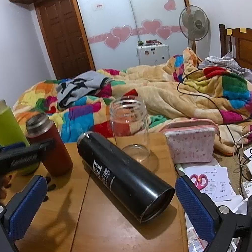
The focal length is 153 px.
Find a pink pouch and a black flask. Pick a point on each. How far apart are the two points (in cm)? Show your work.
Pink pouch: pixel (191, 143), depth: about 43.4 cm
Black flask: pixel (125, 175), depth: about 20.0 cm
Offset across the image: about 23.8 cm
Depth offset = 43.4 - 20.0 = 23.4 cm
Distance = sqrt(offset across the image^2 + depth offset^2) = sqrt(23.8^2 + 23.4^2) = 33.4 cm
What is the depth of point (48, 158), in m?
0.287
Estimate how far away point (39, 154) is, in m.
0.188
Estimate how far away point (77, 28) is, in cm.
221.2
